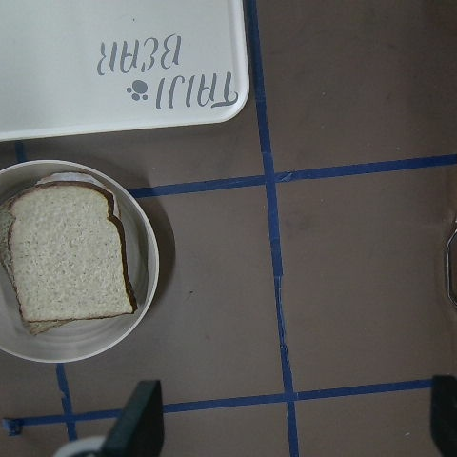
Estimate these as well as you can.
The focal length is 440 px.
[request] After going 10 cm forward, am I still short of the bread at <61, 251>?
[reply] Yep.
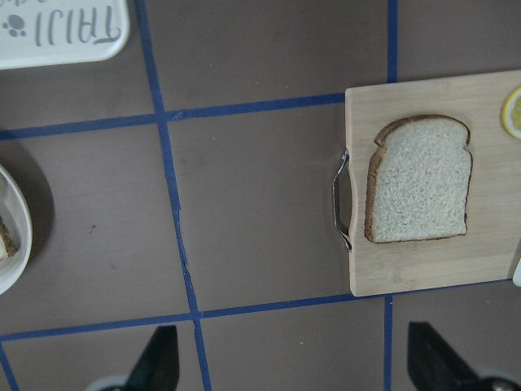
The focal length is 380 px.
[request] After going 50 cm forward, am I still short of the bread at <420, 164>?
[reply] Nope.
